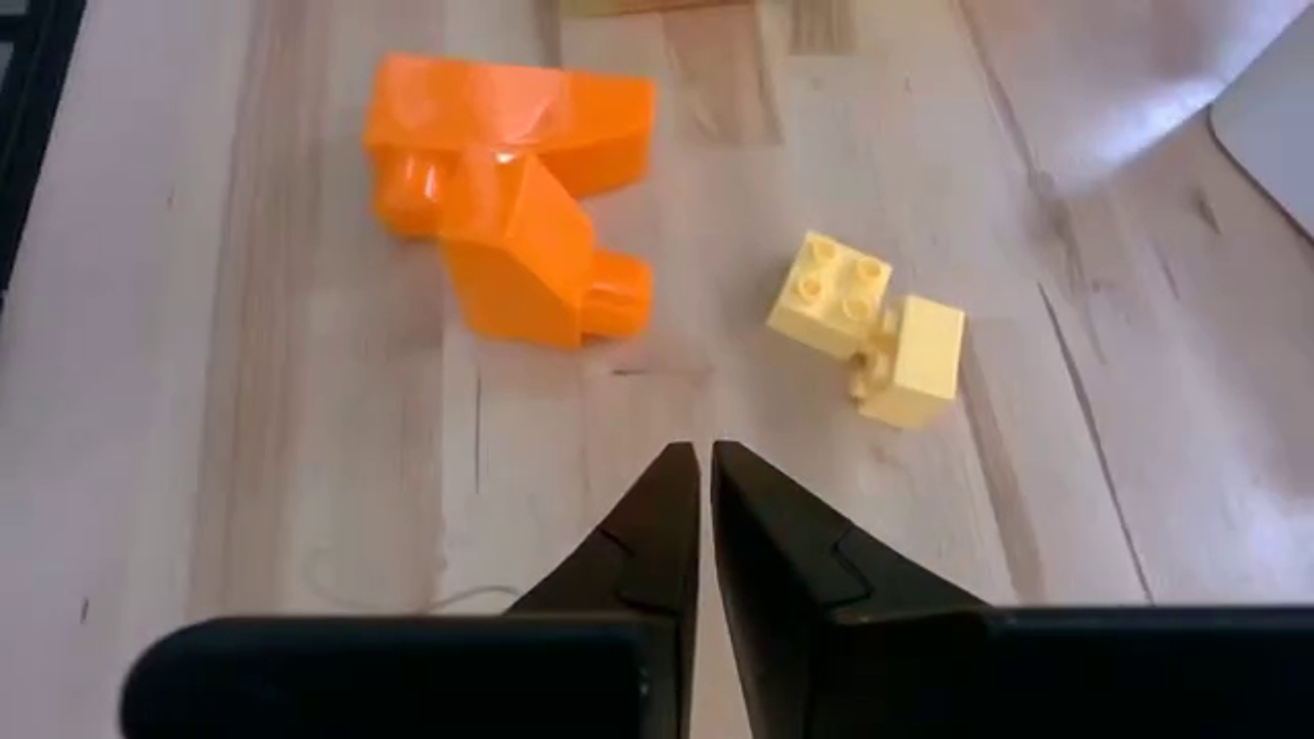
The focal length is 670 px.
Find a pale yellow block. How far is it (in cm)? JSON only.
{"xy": [828, 304], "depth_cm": 22.0}
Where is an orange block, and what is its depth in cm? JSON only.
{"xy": [549, 290], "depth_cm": 19.0}
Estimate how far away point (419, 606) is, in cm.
19.5
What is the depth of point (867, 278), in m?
0.220
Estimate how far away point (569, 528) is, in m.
0.206
